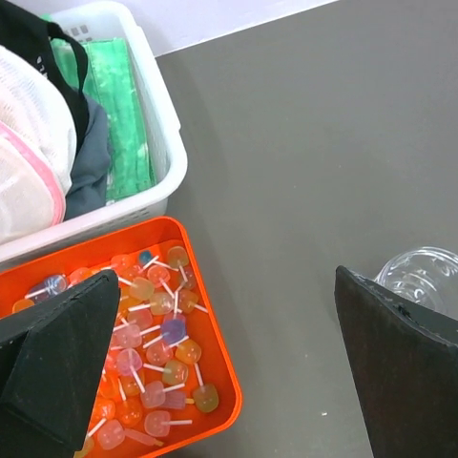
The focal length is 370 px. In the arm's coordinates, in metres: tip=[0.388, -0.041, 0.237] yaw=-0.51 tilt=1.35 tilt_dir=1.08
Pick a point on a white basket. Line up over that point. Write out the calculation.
White basket: pixel (101, 19)
Going straight down, the gripper lands at: (247, 360)
Gap right in the picture ≈ -0.145 m
Gap up in the picture ≈ 0.337 m
Picture right, in the arm's axes = (cos(yaw), sin(yaw)) = (cos(-0.51), sin(-0.51)) = (0.873, -0.488)
Picture up, in the arm's axes = (-sin(yaw), cos(yaw)) = (0.488, 0.873)
Move = gap right × picture right + gap up × picture up = -0.145 × (0.873, -0.488) + 0.337 × (0.488, 0.873) = (0.038, 0.365) m
Goal = tip + move = (0.388, -0.041) + (0.038, 0.365) = (0.426, 0.324) m
Distance to move = √(0.038² + 0.365²) = 0.367 m
Lined up to begin with (within 0.02 m)? 0.367 ≥ 0.02, so no
